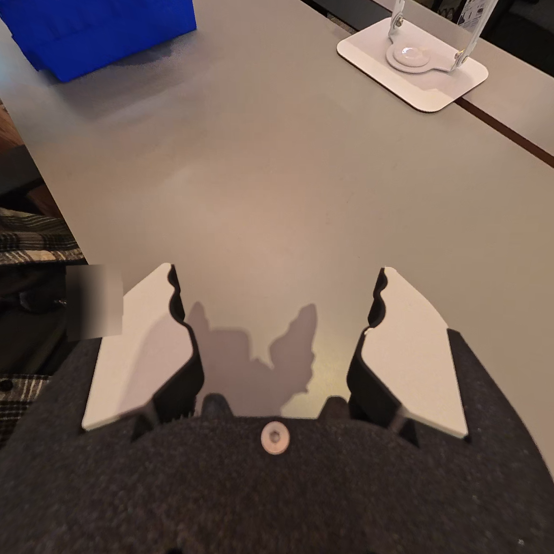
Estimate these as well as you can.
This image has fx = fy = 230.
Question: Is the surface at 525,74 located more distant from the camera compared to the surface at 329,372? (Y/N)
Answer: Y

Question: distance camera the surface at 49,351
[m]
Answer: 0.288

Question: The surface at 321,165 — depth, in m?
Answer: 0.333

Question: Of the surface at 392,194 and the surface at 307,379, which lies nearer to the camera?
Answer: surface at 307,379

